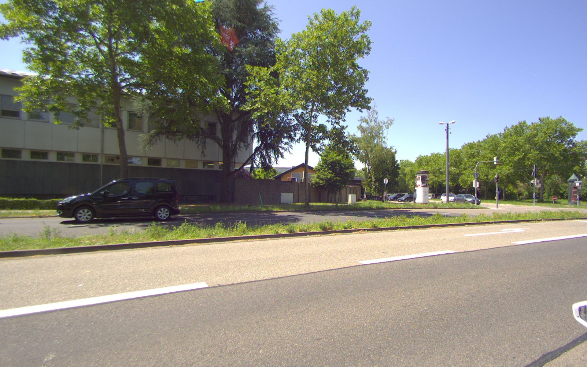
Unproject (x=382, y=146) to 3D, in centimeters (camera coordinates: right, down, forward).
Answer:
(1192, -516, 4142)

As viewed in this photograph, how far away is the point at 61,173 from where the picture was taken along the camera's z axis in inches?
878

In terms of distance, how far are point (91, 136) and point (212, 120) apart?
9.44 meters

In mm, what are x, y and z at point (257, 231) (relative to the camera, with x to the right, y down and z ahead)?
(-1132, 1319, 8953)

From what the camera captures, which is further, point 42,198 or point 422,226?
point 42,198

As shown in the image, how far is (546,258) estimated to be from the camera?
6.61 m

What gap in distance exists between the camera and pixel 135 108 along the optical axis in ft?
79.5

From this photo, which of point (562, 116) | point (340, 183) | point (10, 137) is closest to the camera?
point (10, 137)

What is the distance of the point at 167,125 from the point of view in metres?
22.2

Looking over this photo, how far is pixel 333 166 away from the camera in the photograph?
3520 centimetres

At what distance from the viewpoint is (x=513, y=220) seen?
48.8 feet

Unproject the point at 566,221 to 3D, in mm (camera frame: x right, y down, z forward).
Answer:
(13420, 1688, 14912)

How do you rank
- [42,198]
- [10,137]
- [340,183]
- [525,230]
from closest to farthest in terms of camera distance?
[525,230] → [42,198] → [10,137] → [340,183]

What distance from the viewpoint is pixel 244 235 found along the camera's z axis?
8.58 meters

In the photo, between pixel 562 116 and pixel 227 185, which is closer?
pixel 227 185

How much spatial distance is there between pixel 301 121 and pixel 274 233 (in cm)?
1332

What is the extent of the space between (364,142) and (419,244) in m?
36.3

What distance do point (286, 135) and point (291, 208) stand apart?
16.0 feet

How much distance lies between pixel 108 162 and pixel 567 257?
88.9ft

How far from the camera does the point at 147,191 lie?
1250 cm

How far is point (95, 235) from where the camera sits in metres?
7.55

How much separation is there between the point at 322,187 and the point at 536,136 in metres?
47.3

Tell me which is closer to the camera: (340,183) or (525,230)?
(525,230)
